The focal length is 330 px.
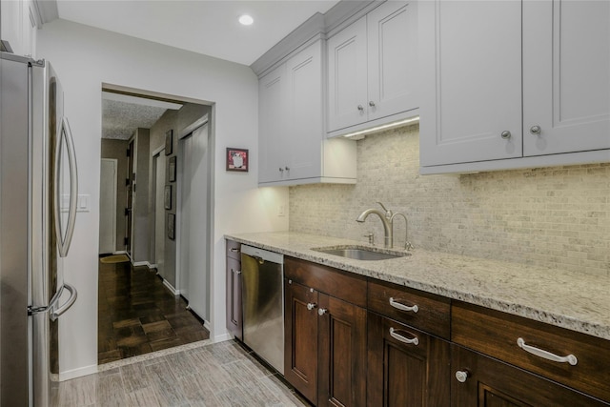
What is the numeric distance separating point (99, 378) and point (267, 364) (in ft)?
3.77

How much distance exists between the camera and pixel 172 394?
2.08 metres

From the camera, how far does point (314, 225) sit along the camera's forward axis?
295 centimetres

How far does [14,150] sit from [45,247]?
37cm

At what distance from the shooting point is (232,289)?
281cm

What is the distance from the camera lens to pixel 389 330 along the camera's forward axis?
1384mm

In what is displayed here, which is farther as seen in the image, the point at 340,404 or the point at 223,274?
the point at 223,274

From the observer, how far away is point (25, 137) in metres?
1.20

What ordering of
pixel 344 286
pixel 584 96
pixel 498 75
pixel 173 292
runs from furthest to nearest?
1. pixel 173 292
2. pixel 344 286
3. pixel 498 75
4. pixel 584 96

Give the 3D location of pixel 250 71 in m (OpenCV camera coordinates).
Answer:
(-0.51, -1.23, 3.09)

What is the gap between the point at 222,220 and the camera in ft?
9.60

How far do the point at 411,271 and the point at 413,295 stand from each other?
14cm

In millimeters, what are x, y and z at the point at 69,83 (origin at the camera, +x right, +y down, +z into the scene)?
(-1645, -837, 2301)

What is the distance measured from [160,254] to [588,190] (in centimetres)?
506

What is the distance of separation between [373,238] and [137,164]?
5.21 metres

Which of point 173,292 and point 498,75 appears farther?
point 173,292

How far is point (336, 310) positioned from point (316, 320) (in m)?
0.20

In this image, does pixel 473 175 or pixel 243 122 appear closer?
pixel 473 175

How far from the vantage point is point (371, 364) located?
1461 mm

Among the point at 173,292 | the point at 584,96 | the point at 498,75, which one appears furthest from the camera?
the point at 173,292

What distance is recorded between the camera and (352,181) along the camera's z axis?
2.47 meters

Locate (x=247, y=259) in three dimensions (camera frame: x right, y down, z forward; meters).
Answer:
(-0.45, 0.43, 2.55)

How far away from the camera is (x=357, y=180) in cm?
249
